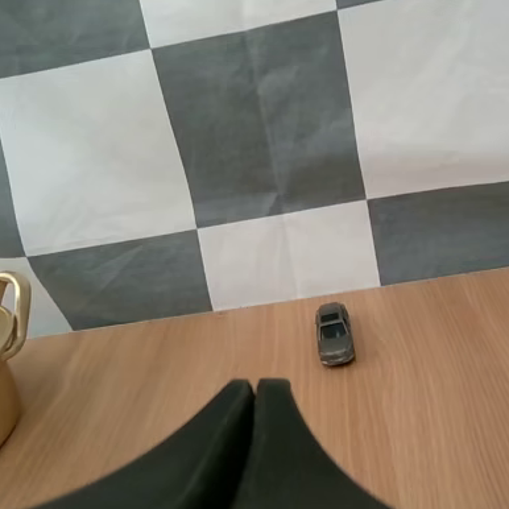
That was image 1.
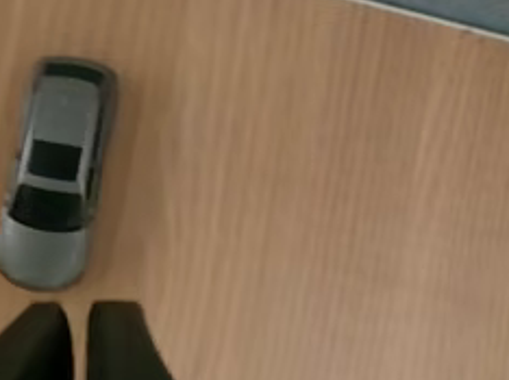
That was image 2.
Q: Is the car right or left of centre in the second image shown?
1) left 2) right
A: 1) left
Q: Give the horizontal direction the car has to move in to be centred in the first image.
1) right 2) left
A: 2) left
